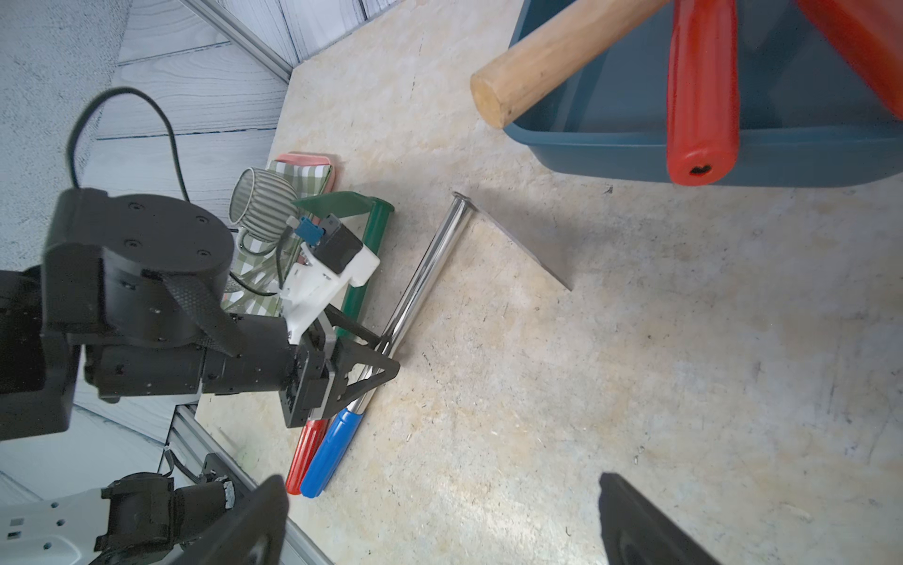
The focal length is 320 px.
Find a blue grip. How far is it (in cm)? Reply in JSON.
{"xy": [346, 422], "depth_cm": 32.7}
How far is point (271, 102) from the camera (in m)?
0.718
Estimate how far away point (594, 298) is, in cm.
23.9
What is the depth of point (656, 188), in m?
0.230
